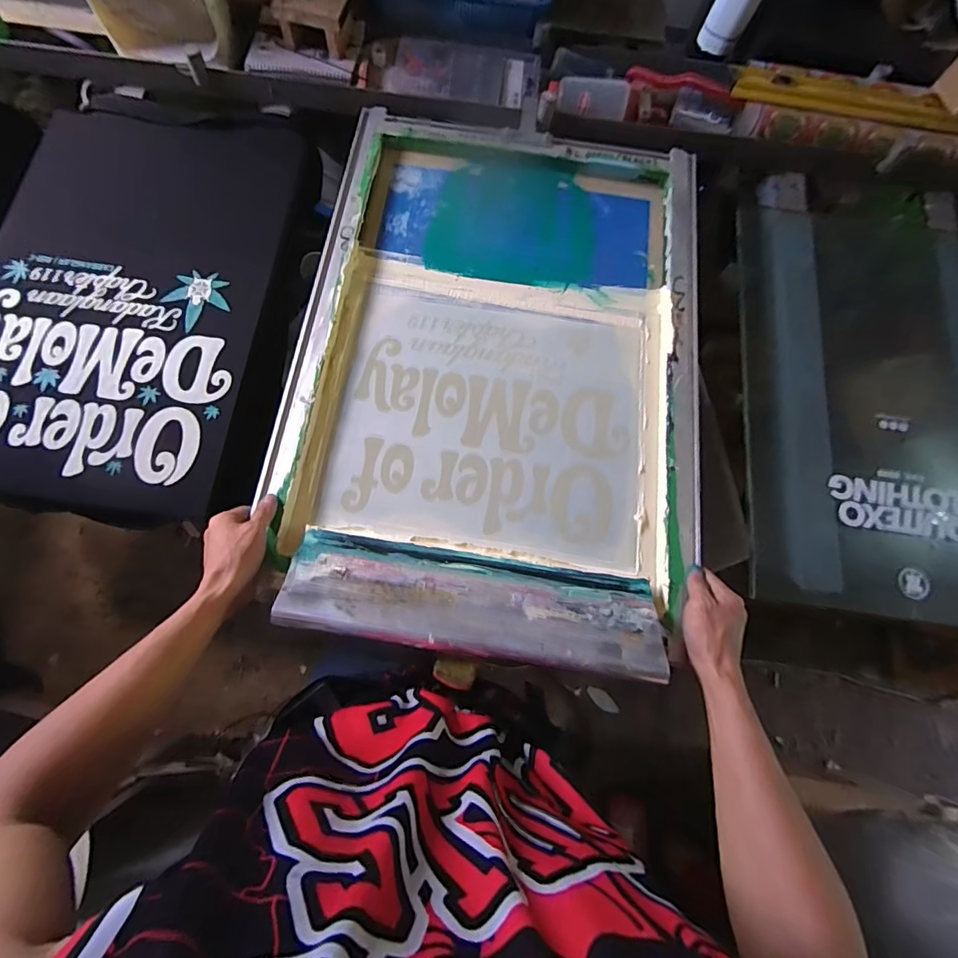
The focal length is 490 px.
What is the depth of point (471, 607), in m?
0.522
